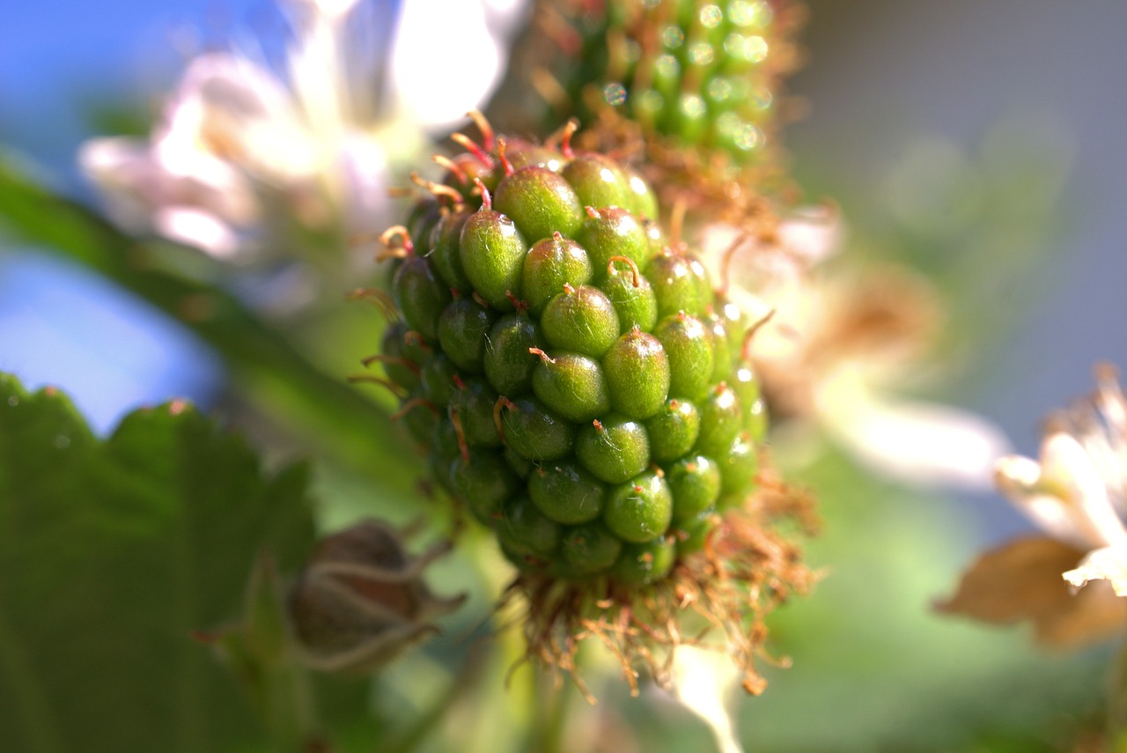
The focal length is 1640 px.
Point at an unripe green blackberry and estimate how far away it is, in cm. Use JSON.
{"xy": [570, 366], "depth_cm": 5.8}
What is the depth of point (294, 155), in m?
0.085
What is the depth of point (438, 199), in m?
0.062
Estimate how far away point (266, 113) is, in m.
0.085
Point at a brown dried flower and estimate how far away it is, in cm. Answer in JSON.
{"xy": [363, 600], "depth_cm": 6.4}
